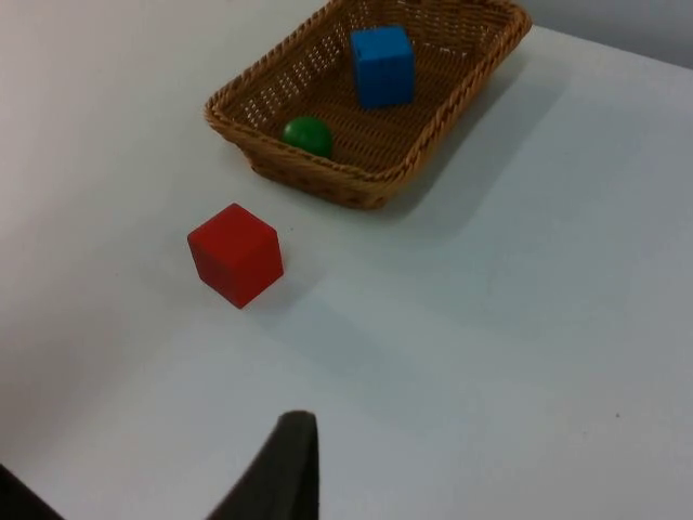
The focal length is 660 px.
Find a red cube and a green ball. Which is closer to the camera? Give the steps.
Red cube: pixel (236, 254), depth ≈ 46.7 cm
Green ball: pixel (306, 137), depth ≈ 54.6 cm
Compare the depths: 46.7 < 54.6
Closer to the camera: red cube
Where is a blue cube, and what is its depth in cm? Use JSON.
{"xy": [382, 65], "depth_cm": 58.9}
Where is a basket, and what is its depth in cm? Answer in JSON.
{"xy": [325, 184], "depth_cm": 53.6}
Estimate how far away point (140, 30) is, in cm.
76.7
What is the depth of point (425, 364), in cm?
45.5
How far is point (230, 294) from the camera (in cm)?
49.0
